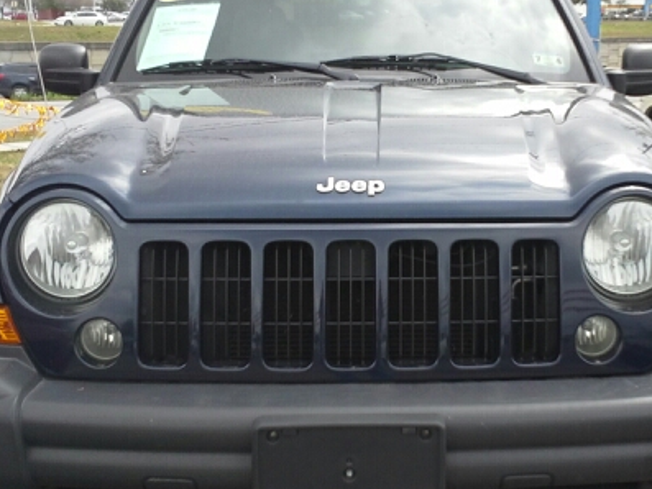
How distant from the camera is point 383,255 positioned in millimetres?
2450

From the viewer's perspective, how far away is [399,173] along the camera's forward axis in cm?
254

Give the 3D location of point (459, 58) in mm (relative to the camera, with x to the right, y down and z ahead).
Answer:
(430, -602, 3630)

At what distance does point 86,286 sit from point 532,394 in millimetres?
1008

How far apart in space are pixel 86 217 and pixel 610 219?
1.16 meters

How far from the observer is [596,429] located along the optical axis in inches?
92.5

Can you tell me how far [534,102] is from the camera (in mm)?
3136

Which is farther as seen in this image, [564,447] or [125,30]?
[125,30]

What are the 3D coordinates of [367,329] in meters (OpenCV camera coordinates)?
(0.09, 0.19, 2.48)

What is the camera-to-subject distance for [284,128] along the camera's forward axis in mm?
2804

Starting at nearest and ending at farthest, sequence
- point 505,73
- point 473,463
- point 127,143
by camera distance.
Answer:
point 473,463 < point 127,143 < point 505,73

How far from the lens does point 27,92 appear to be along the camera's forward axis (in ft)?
106

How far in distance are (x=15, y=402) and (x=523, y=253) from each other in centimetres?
114

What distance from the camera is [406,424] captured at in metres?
2.32

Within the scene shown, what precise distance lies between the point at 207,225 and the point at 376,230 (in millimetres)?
370

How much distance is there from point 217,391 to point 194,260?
0.95 feet

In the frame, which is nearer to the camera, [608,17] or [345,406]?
[345,406]

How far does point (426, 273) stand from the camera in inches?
97.5

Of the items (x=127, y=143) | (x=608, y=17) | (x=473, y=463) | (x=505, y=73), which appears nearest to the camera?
(x=473, y=463)

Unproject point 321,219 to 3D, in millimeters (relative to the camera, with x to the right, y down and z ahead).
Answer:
(-10, -56, 2470)

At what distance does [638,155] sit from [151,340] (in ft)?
3.94

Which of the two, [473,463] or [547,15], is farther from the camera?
[547,15]

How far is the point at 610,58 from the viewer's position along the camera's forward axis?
37.2 metres
